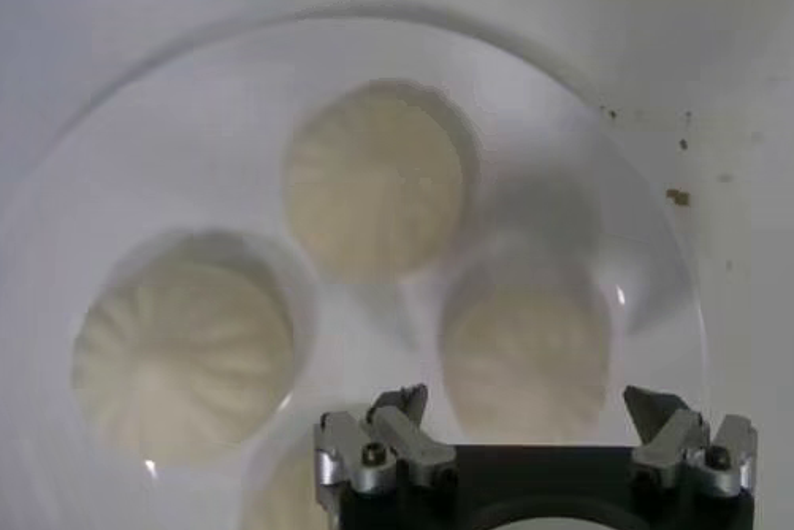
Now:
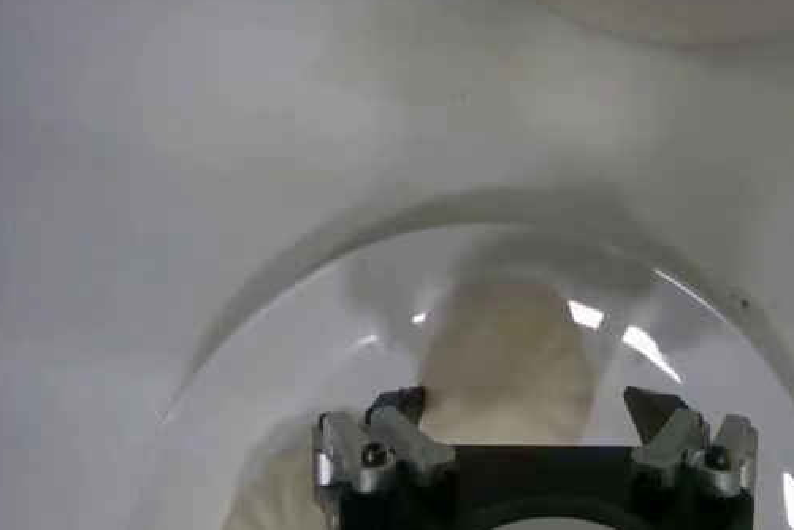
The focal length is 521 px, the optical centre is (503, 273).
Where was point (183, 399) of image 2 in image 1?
[10, 216]
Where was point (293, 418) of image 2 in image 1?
[150, 240]
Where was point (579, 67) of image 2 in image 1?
out of view
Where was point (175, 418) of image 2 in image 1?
[2, 237]
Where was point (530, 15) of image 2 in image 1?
out of view
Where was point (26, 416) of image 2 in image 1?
out of view
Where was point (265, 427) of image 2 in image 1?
[118, 250]
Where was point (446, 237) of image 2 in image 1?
[296, 37]
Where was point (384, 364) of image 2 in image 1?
[246, 180]
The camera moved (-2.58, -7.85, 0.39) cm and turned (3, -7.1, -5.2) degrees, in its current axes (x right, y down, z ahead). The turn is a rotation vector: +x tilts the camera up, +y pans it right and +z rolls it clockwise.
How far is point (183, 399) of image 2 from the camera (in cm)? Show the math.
Match in image 1: (10, 216)
Lens distortion: small
With the camera's turn undone = (10, 216) rotated by (-3, 7.1, 5.2) degrees = (127, 211)
Parallax in y = 211 − 399 = -188 px
Pixels from centre = 211 − 273 = -62 px
Depth = (focal length × move down − pixels from centre × move ahead) ÷ parallax = (521 × (-7.85) − (-62) × 0.39) ÷ (-188) = (-4089.85 − (-24.18)) ÷ (-188) = -4065.67 ÷ (-188) = 21.6 cm
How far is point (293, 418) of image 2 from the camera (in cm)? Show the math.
Match in image 1: (150, 240)
Lens distortion: small
With the camera's turn undone = (150, 240) rotated by (-3, 7.1, 5.2) degrees = (241, 242)
Parallax in y = 242 − 418 = -176 px
Pixels from centre = 242 − 273 = -31 px
Depth = (focal length × move down − pixels from centre × move ahead) ÷ parallax = (521 × (-7.85) − (-31) × 0.39) ÷ (-176) = (-4089.85 − (-12.09)) ÷ (-176) = -4077.76 ÷ (-176) = 23.2 cm
